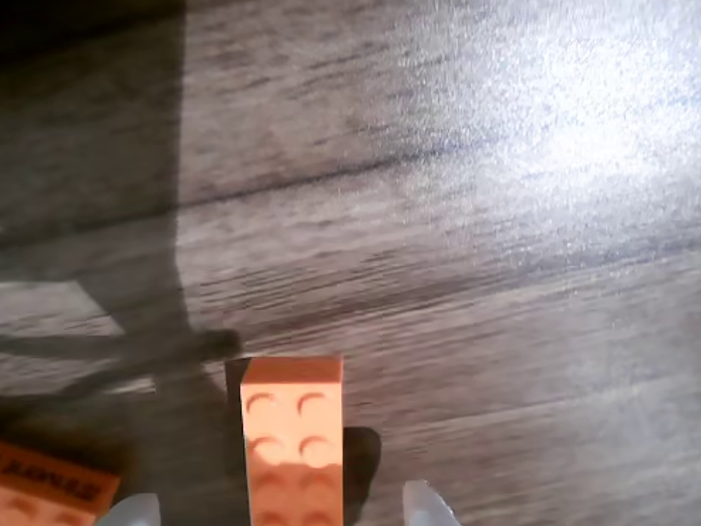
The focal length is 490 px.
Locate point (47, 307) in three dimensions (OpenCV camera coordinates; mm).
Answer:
(-61, 9, 98)

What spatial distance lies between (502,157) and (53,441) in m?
0.109

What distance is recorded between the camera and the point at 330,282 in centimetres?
9.8

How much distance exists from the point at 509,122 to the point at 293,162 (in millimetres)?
40

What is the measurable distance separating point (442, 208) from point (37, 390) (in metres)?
0.091

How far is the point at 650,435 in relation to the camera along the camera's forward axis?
0.344ft

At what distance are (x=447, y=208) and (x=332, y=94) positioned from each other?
3.0 centimetres

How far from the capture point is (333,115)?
9.3 cm

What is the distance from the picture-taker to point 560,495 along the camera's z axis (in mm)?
107

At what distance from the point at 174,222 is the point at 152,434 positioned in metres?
0.046

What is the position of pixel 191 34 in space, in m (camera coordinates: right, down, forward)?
(-0.028, -0.039, 0.091)

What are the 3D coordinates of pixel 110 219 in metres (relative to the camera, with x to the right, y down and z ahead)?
(-0.046, -0.008, 0.095)

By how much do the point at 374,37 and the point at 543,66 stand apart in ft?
0.099

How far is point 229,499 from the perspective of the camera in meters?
0.105

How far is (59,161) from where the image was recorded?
0.305 ft

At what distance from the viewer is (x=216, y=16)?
3.55 inches

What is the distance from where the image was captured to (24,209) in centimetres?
9.4

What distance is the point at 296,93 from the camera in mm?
92
